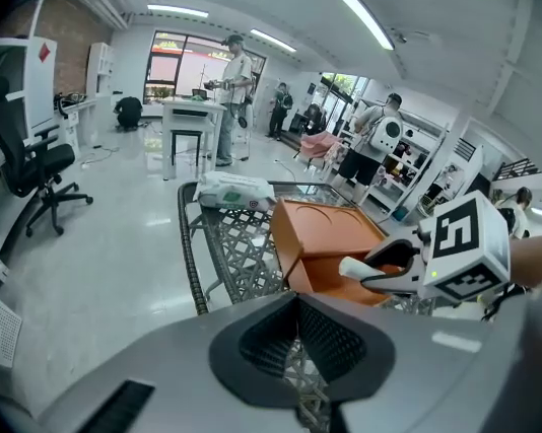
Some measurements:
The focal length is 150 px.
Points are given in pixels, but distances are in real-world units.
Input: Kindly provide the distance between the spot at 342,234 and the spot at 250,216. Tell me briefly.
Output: Approximately 22.2 cm.
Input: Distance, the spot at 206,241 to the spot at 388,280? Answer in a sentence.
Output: That's roughly 32.0 cm.
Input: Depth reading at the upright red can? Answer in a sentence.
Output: I can't spot any upright red can.
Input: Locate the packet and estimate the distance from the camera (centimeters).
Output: 233,191, 33.8 cm
